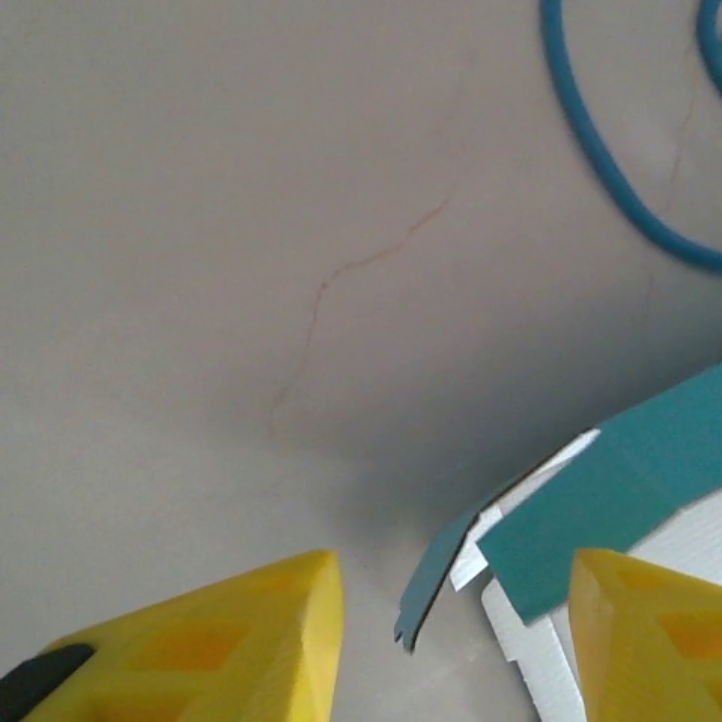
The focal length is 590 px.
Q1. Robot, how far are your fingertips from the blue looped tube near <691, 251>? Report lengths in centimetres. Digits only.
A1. 24.7

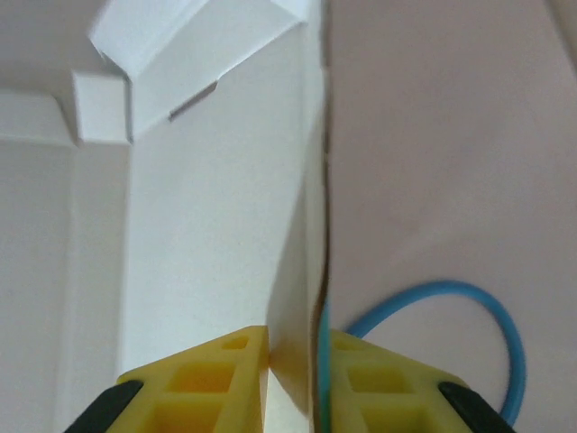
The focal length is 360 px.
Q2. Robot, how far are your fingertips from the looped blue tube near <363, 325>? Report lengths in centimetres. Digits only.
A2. 13.3

